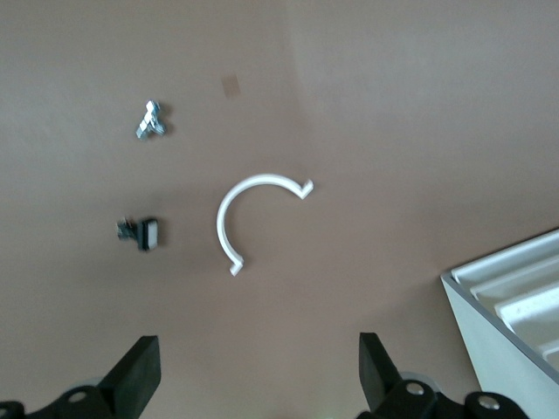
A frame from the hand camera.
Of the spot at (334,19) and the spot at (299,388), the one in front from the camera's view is the spot at (334,19).
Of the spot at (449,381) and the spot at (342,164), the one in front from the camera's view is the spot at (342,164).
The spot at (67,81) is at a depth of 50.2 centimeters.
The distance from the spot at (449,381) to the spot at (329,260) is 34.2 centimeters.
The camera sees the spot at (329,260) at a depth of 57.6 centimeters.
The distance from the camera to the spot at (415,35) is 49.0 centimeters.
